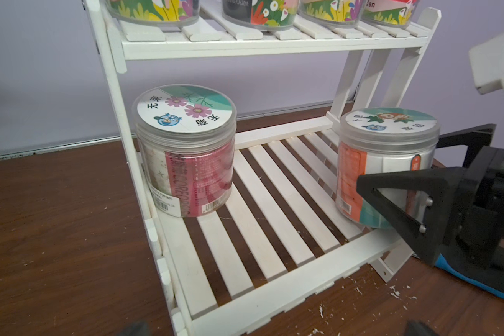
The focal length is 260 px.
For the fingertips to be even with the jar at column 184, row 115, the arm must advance 14.2 cm.
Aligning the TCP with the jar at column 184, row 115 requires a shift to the left.
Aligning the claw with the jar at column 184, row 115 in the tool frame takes 6.6 cm left and 4.0 cm up.
